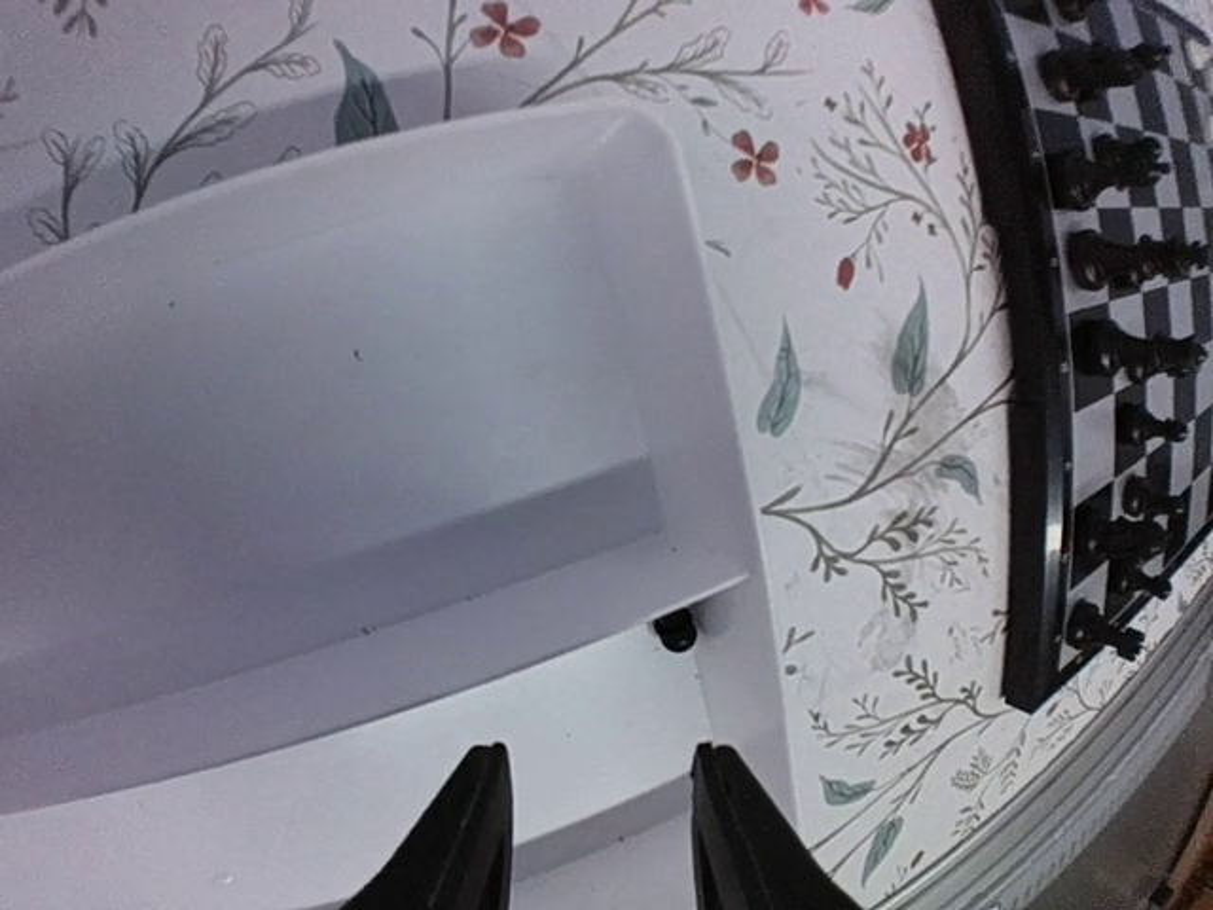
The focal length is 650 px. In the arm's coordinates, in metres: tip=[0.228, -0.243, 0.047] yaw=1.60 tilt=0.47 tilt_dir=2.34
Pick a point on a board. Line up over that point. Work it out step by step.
Board: at (1071, 469)
Spot straight below the gripper: (536, 666)
Gap right in the image ≈ 0.167 m
Gap up in the image ≈ 0.034 m
Image right, in the arm's axes = (cos(yaw), sin(yaw)) = (cos(1.60), sin(1.60)) = (-0.029, 1.000)
Image up, in the arm's axes = (-sin(yaw), cos(yaw)) = (-1.000, -0.029)
Move = gap right × image right + gap up × image up = 0.167 × (-0.029, 1.000) + 0.034 × (-1.000, -0.029) = (-0.039, 0.166) m
New position = tip + move = (0.228, -0.243) + (-0.039, 0.166) = (0.189, -0.077) m
Distance to move = √((-0.039)² + 0.166²) = 0.171 m
Lined up before the move (within 0.02 m)? 0.171 ≥ 0.02, so no
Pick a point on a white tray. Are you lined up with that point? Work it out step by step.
White tray: at (368, 418)
Spot straight below the gripper: (536, 666)
Gap right in the image ≈ -0.030 m
Gap up in the image ≈ 0.054 m
Image right, in the arm's axes = (cos(yaw), sin(yaw)) = (cos(1.60), sin(1.60)) = (-0.029, 1.000)
Image up, in the arm's axes = (-sin(yaw), cos(yaw)) = (-1.000, -0.029)
Move = gap right × image right + gap up × image up = -0.030 × (-0.029, 1.000) + 0.054 × (-1.000, -0.029) = (-0.053, -0.032) m
New position = tip + move = (0.228, -0.243) + (-0.053, -0.032) = (0.175, -0.275) m
Distance to move = √((-0.053)² + (-0.032)²) = 0.062 m
Lined up (within 0.02 m)? 0.062 ≥ 0.02, so no
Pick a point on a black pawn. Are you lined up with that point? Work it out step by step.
Black pawn: at (1140, 425)
Spot straight below the gripper: (536, 666)
Gap right in the image ≈ 0.210 m
Gap up in the image ≈ 0.047 m
Image right, in the arm's axes = (cos(yaw), sin(yaw)) = (cos(1.60), sin(1.60)) = (-0.029, 1.000)
Image up, in the arm's axes = (-sin(yaw), cos(yaw)) = (-1.000, -0.029)
Move = gap right × image right + gap up × image up = 0.210 × (-0.029, 1.000) + 0.047 × (-1.000, -0.029) = (-0.053, 0.209) m
New position = tip + move = (0.228, -0.243) + (-0.053, 0.209) = (0.175, -0.034) m
Distance to move = √((-0.053)² + 0.209²) = 0.216 m
Lined up (within 0.02 m)? 0.216 ≥ 0.02, so no
